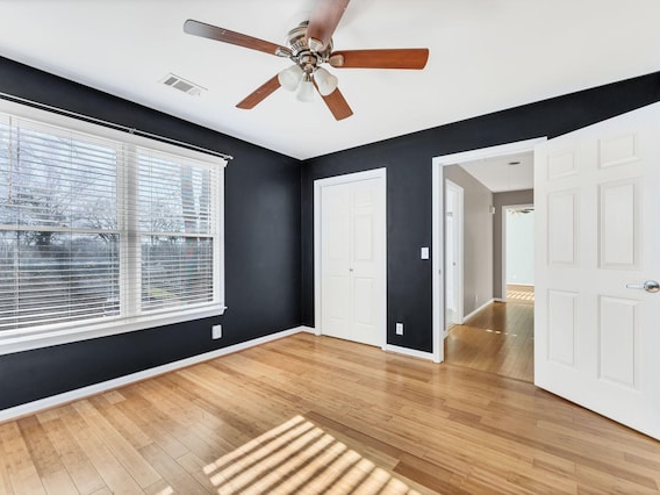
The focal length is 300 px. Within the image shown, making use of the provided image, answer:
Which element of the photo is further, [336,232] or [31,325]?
[336,232]

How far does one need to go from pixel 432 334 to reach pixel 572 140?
2164mm

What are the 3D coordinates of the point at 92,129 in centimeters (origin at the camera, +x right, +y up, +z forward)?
(-198, 98, 247)

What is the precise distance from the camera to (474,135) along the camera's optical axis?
314 cm

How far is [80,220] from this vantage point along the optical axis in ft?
7.90

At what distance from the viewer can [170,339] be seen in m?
3.01

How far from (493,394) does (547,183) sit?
185 centimetres

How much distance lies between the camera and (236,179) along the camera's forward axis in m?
3.64

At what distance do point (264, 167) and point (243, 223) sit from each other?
0.83 m

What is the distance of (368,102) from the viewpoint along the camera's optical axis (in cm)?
277

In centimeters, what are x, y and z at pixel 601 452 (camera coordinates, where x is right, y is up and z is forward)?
(162, -123, 188)

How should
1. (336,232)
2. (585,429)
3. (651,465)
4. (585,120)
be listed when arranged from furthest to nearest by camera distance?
(336,232)
(585,120)
(585,429)
(651,465)

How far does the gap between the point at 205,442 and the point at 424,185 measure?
310 cm

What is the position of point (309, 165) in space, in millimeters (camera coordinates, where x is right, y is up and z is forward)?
(-315, 1222, 4539)

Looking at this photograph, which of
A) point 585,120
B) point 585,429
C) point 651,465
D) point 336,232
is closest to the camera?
point 651,465

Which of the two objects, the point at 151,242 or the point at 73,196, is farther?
the point at 151,242

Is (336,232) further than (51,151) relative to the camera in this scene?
Yes

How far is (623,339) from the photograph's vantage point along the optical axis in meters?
2.18

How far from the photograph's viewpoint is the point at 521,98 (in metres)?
2.74

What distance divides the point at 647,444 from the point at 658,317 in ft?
2.59

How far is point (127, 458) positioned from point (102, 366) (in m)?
1.10

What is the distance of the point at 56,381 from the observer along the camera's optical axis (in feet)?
7.53

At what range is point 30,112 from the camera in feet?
7.13
